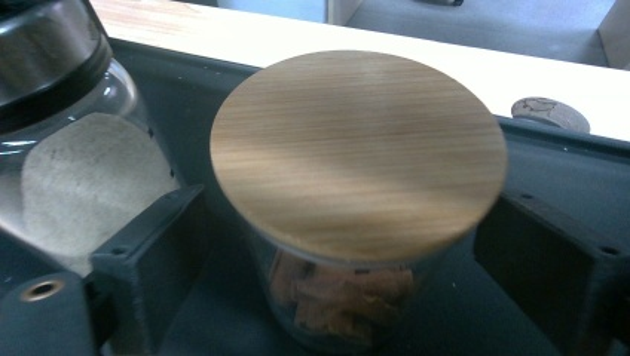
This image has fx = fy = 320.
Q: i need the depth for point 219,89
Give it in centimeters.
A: 22.4 cm
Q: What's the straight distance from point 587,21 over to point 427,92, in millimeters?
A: 2000 mm
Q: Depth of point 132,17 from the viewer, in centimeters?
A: 32.0 cm
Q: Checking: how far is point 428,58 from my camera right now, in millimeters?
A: 277 mm
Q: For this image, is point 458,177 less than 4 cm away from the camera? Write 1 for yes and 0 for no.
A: 0
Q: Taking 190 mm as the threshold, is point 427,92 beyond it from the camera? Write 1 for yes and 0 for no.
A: 0
